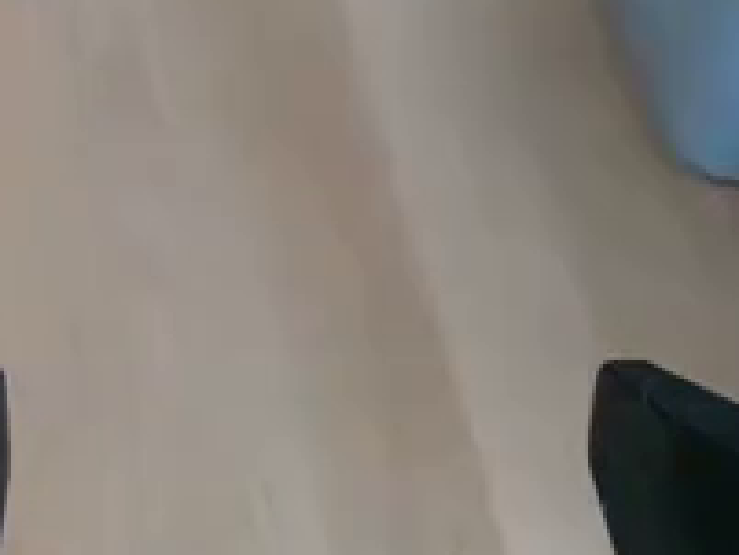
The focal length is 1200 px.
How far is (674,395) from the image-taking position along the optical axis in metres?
0.102

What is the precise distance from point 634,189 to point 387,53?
3.89 inches

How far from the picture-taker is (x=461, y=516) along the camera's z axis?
13.45 inches

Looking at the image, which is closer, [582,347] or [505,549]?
[505,549]

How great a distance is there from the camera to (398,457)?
0.350m

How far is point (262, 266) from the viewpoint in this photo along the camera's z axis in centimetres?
38.1

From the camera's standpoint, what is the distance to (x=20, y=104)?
0.409 m

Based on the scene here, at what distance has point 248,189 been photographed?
1.304 ft

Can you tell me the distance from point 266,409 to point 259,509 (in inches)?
1.21

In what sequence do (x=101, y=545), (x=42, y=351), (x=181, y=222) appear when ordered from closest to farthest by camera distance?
(x=101, y=545) < (x=42, y=351) < (x=181, y=222)

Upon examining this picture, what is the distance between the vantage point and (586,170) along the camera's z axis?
414mm

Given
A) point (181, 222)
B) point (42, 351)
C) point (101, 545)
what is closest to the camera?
point (101, 545)

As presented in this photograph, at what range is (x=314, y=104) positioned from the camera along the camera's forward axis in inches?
16.55

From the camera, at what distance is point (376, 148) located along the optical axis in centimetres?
41.2

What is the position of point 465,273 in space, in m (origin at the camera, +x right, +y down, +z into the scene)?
(0.028, -0.002, 0.386)

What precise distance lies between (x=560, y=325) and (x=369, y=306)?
0.191 ft

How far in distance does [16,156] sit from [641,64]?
218mm

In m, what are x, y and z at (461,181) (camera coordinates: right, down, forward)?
(0.029, -0.032, 0.407)

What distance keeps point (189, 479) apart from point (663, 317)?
154mm

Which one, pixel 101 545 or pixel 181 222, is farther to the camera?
pixel 181 222

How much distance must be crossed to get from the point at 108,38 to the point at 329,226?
117 mm

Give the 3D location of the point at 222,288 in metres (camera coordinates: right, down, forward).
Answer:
(-0.047, 0.003, 0.375)
